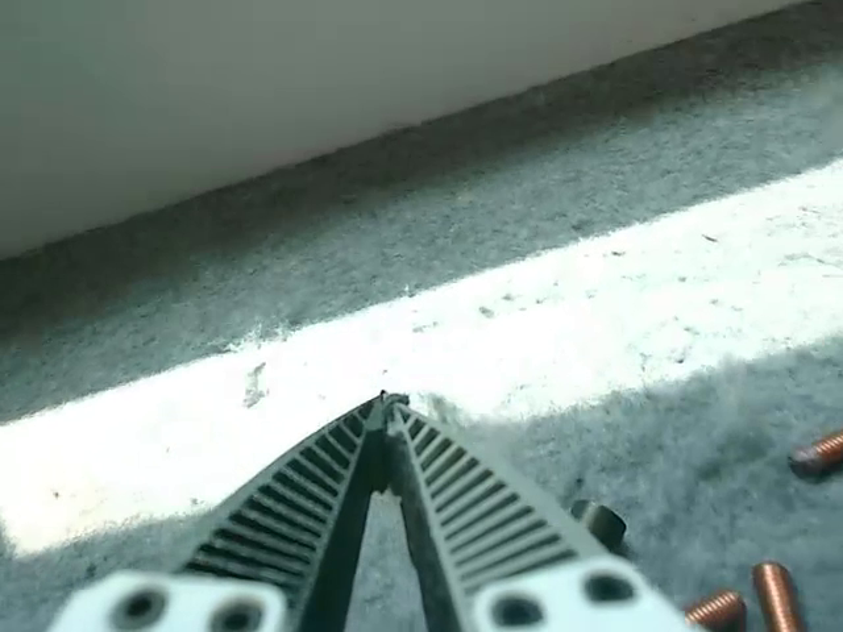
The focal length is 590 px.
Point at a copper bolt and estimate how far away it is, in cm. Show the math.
Pixel: (773, 586)
Edge pixels: (760, 603), (794, 593)
Apparent span = √((794 - 760)² + (603 - 593)²) = 35 px
Actual span ≈ 1.0 cm
Distance from the camera = focal length × actual span / apparent span = 590 × 1.0 / 35 = 16.9 cm
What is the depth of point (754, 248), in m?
0.274
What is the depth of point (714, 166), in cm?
32.3
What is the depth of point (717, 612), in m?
0.171
